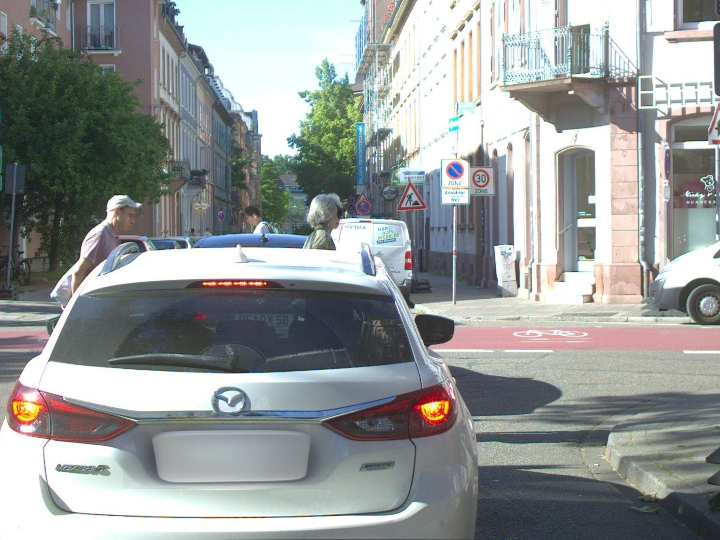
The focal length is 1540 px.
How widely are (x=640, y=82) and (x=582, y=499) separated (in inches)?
822

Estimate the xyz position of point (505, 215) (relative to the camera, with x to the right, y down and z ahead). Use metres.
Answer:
(3.68, -1.38, 39.17)

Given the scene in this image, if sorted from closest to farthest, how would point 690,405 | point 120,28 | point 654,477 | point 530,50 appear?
point 654,477, point 690,405, point 530,50, point 120,28

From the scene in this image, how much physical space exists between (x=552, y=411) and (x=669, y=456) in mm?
3166

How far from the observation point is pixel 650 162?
2905cm

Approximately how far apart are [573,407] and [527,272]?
2086 cm

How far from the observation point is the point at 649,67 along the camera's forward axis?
95.1ft

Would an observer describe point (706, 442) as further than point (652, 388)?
No

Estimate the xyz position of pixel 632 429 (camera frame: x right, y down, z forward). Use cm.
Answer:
(202, 118, 1150)

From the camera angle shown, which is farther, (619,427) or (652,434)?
(619,427)

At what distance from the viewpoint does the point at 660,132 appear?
2899cm

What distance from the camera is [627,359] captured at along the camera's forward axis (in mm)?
17668

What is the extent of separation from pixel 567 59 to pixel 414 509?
2596cm

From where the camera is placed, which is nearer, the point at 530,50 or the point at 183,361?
the point at 183,361

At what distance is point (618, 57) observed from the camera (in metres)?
29.3

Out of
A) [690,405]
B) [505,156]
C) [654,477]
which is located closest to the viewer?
[654,477]

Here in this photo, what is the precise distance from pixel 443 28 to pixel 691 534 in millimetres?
50151

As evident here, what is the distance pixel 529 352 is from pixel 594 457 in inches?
306

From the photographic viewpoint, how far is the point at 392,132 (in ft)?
241

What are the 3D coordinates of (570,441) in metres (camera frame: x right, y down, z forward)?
(1.54, 1.25, 11.32)

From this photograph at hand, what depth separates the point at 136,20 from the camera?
2695 inches

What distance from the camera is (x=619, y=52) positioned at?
29294 mm

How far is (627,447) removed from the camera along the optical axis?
34.1 feet
